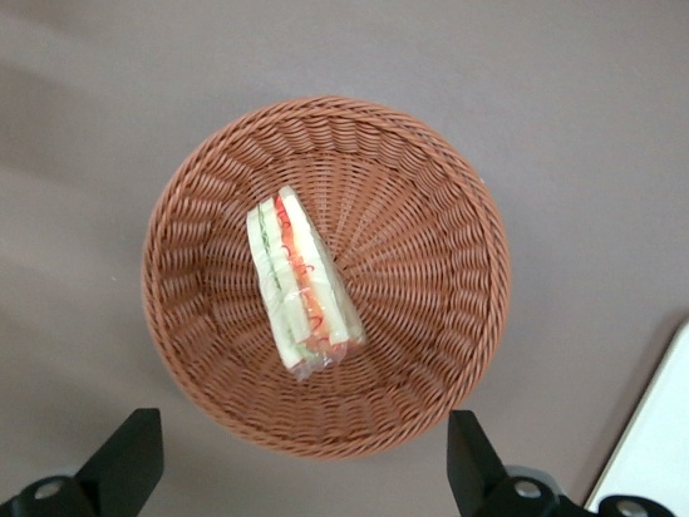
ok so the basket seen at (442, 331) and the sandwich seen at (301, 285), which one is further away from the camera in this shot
the basket

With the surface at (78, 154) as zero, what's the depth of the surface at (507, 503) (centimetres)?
-33.0 cm

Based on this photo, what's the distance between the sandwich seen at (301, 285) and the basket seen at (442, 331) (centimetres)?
15.4 cm

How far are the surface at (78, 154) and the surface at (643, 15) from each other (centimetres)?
50.1 cm

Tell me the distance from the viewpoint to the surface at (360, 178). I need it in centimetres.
41.5 cm

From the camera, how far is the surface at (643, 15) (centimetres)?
41.0 cm

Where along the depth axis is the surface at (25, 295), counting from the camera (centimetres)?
44.6 cm

